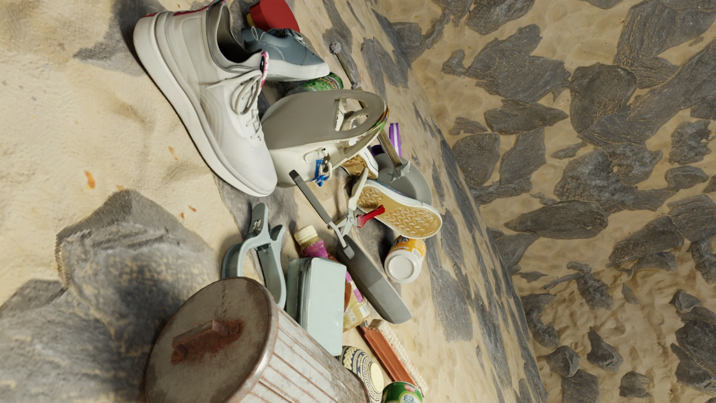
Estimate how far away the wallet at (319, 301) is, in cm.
69.4
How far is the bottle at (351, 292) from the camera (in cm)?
77.8
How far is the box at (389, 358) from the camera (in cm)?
89.1
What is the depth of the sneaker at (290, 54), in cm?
89.9
